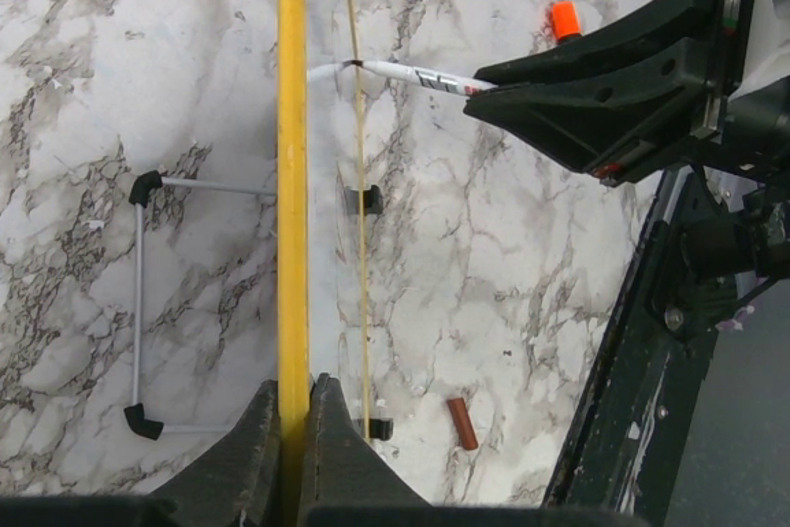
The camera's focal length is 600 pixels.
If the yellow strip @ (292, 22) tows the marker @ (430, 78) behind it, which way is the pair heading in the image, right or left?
Left
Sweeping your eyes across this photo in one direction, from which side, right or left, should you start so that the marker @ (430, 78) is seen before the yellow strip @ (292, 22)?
Right
